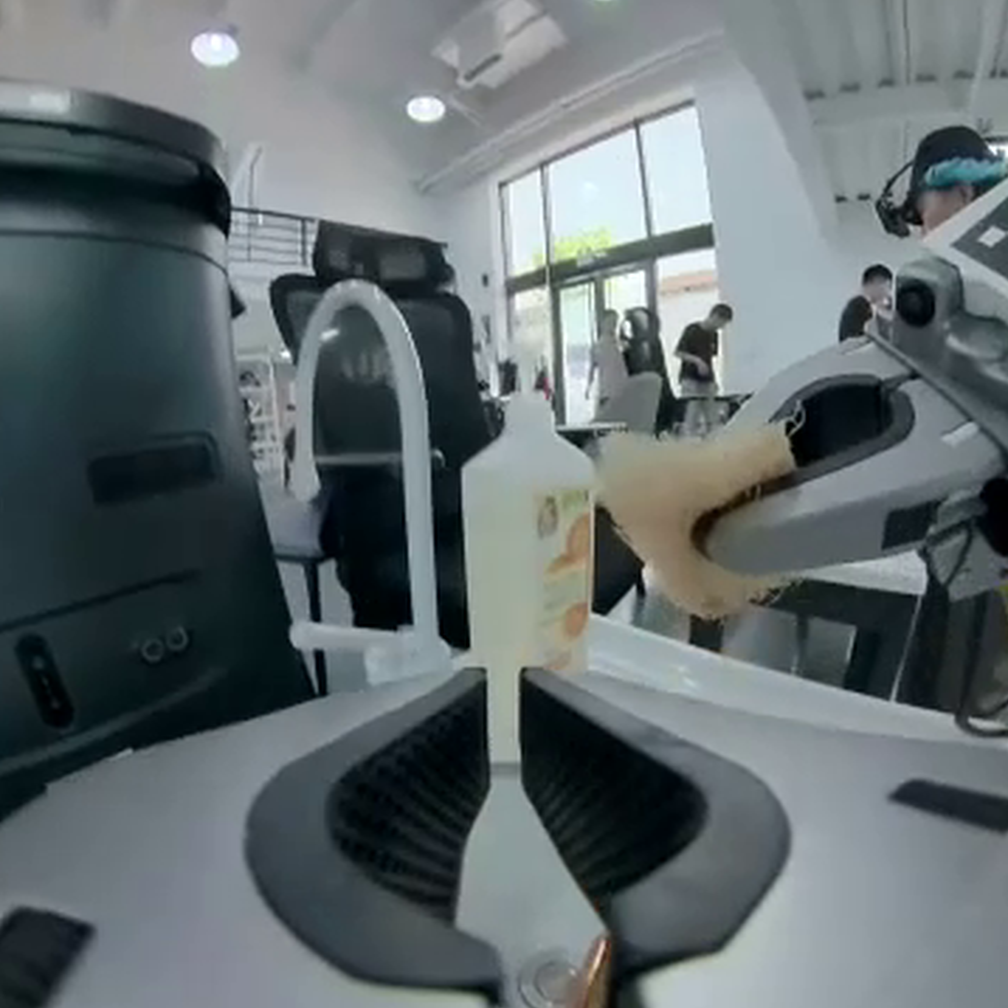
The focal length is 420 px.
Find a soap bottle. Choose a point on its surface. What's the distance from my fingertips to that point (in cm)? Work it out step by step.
Where the fingertips would meet: pixel (526, 656), depth ≈ 11.0 cm
Soap bottle: pixel (527, 491), depth ≈ 29.2 cm
Forward = object depth - fingertip depth = 29.2 - 11.0 = 18.2 cm
Right of the fingertips ≈ 1.3 cm
Down from the fingertips ≈ -3.3 cm
Distance = √(forward² + right² + down²) = √(18.2² + 1.3² + (-3.3)²) = 18.5 cm
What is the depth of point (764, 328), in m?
3.83
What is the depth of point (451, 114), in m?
5.29
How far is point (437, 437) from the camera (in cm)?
100.5
